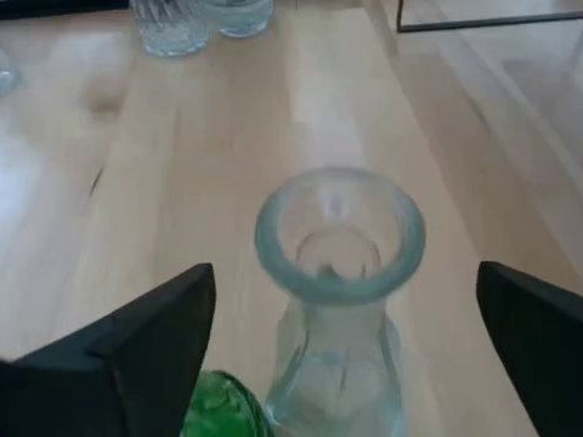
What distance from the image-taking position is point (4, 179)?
295 mm

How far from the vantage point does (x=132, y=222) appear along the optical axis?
25.8 cm

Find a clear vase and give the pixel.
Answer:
[334, 285]

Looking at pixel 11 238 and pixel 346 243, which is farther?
pixel 11 238

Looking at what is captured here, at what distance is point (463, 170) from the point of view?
263mm

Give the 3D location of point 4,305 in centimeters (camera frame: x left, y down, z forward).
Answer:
(16.3, 4.9, 22.7)

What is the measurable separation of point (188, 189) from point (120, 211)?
46 millimetres

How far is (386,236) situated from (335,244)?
0.101 feet

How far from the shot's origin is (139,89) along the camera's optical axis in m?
0.357

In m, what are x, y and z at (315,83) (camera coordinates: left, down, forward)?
(-0.021, -0.118, 0.341)

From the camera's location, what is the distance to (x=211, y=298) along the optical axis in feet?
0.345

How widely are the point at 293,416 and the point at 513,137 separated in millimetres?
242

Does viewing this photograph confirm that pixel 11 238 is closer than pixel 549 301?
No

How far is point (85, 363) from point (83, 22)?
1.693ft

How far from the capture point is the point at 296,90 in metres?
0.337

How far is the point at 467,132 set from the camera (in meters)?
0.286

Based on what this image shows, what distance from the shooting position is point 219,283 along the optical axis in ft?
0.736
